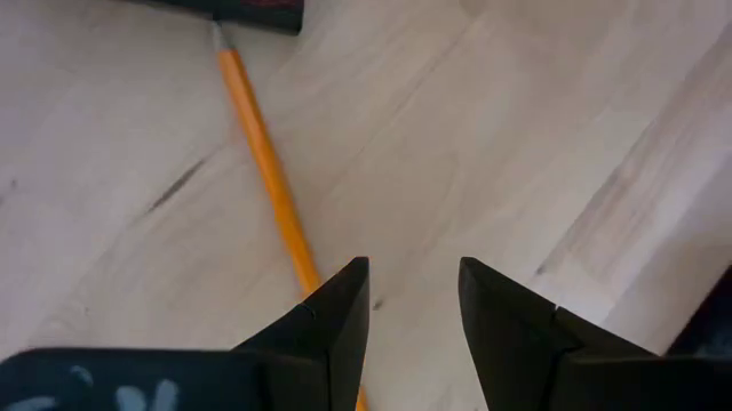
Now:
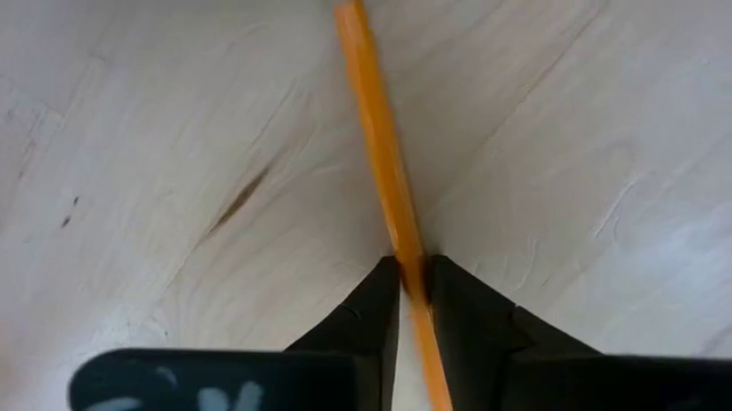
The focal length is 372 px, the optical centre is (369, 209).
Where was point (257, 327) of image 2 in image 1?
[176, 299]
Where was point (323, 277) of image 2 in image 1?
[237, 253]
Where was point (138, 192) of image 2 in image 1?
[88, 180]
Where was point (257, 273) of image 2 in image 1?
[183, 250]
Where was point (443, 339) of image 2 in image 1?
on the gripper
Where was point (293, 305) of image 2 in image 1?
[210, 278]
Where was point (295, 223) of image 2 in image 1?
[219, 208]
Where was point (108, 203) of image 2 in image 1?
[55, 188]
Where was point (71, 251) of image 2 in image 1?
[3, 231]
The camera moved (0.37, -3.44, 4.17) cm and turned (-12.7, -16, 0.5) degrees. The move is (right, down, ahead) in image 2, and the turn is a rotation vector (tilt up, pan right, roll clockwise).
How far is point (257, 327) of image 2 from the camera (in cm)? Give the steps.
In image 1: (176, 299)
Lens distortion: small
With the camera's turn undone = (176, 299) rotated by (12.7, 16, -0.5) degrees = (298, 211)
Disparity in y = 211 − 327 = -116 px
Pixels from centre = 211 − 209 = 2 px
Depth = (focal length × move down − pixels from centre × move ahead) / disparity = (372 × (-3.44) − 2 × 4.17) / (-116) = (-1279.68 − 8.34) / (-116) = -1288.02 / (-116) = 11.1 cm
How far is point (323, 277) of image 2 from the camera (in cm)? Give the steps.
In image 1: (237, 253)
Lens distortion: small
With the camera's turn undone = (237, 253) rotated by (12.7, 16, -0.5) degrees = (347, 170)
Disparity in y = 170 − 277 = -107 px
Pixels from centre = 170 − 209 = -39 px
Depth = (focal length × move down − pixels from centre × move ahead) / disparity = (372 × (-3.44) − (-39) × 4.17) / (-107) = (-1279.68 − (-162.63)) / (-107) = -1117.05 / (-107) = 10.4 cm
